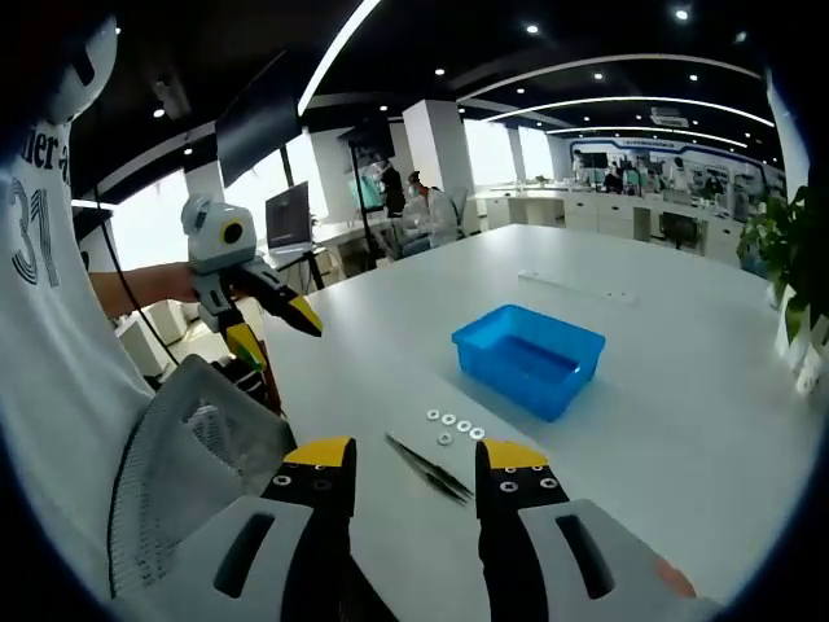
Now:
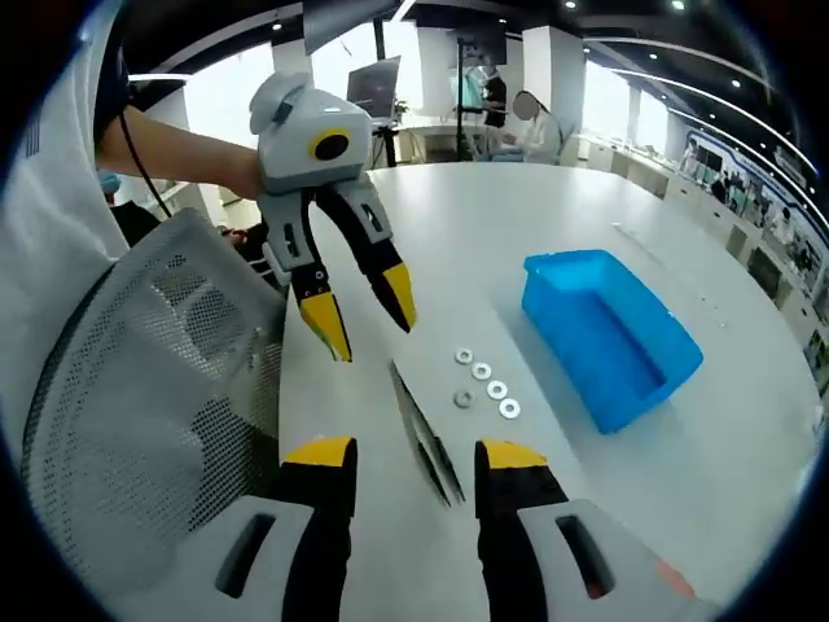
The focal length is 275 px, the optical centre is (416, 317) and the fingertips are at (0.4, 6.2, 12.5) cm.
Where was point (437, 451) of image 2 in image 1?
[439, 474]
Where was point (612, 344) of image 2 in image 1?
[532, 363]
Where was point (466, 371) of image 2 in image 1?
[438, 423]
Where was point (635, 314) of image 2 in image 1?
[545, 336]
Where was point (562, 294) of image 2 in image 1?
[486, 349]
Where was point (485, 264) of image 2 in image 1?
[423, 348]
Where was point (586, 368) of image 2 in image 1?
[519, 388]
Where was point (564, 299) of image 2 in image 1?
[488, 352]
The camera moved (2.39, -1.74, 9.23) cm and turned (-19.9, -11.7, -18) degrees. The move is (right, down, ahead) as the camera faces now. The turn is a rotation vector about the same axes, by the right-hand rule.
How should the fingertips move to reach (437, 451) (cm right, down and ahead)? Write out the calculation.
Match in image 1: (439, 474)
Lens distortion: too large to triangulate
Estimated depth: about 16.6 cm
Right of the camera: about 1.4 cm
Down from the camera: about 8.9 cm
From the fingertips = (right, down, depth) - fingertips = (1.4, 8.9, 16.6) - (0.4, 6.2, 12.5) = (1.0, 2.7, 4.1) cm
If I closed now, would that point be between the fingertips? no
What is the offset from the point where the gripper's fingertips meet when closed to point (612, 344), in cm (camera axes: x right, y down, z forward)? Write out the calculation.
Match in image 1: (532, 363)
Lens distortion: too large to triangulate
Estimated depth: about 21.8 cm
Right of the camera: about 19.1 cm
Down from the camera: about 2.6 cm
From the fingertips = (right, down, depth) - fingertips = (19.1, 2.6, 21.8) - (0.4, 6.2, 12.5) = (18.7, -3.6, 9.3) cm
If I closed now, would that point be between the fingertips? no
